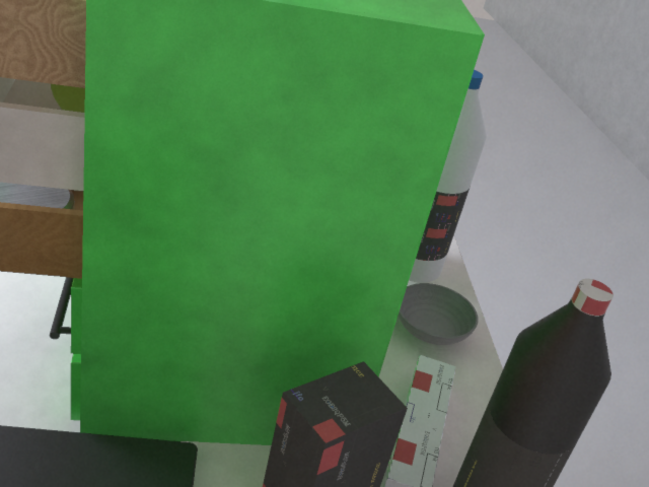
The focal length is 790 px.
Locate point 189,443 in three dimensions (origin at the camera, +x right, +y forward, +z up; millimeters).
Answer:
(-141, 829, -209)

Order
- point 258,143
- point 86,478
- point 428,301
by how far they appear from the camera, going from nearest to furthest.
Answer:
point 258,143, point 86,478, point 428,301

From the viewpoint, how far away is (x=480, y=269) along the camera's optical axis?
2917mm

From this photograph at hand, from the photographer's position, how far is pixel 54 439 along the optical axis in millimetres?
803

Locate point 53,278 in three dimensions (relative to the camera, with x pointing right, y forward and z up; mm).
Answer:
(-346, 1020, -45)

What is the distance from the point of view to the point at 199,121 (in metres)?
0.630

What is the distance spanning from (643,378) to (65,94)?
2.318 meters

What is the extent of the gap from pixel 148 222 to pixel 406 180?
22.3 cm

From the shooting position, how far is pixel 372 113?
0.639 metres

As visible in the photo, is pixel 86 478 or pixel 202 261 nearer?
pixel 202 261

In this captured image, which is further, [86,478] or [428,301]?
[428,301]

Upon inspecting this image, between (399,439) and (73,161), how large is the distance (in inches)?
17.42

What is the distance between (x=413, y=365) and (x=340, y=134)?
1.470 feet

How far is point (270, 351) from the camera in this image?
30.76 inches

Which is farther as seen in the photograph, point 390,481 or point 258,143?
point 390,481

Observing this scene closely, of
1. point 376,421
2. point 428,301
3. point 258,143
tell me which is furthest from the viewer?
point 428,301

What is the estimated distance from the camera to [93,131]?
62.7 cm

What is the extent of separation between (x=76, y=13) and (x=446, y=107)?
0.292 m

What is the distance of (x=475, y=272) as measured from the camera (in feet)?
9.496

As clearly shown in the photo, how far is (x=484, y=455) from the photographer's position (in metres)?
0.752

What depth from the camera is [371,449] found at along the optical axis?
71.3 centimetres

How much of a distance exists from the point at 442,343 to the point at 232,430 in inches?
12.37

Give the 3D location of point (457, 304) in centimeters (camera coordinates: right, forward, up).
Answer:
(18.5, 109.4, -8.5)
